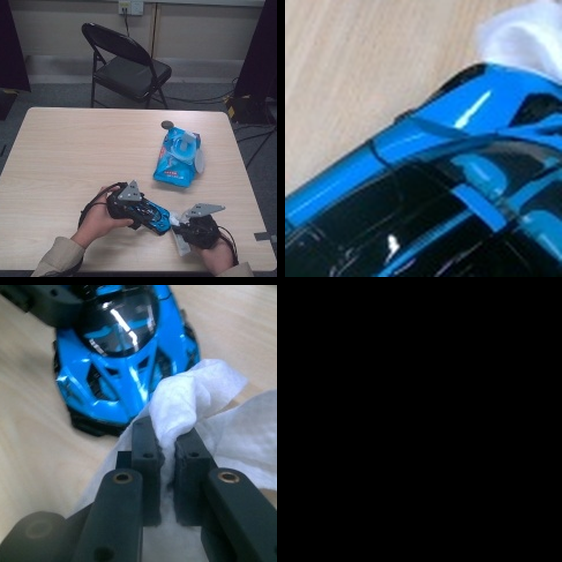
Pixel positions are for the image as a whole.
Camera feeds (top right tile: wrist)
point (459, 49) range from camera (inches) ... 7.3
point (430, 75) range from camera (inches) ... 7.0
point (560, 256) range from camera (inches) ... 4.4
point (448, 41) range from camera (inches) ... 7.4
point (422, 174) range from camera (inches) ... 4.6
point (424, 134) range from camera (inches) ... 5.2
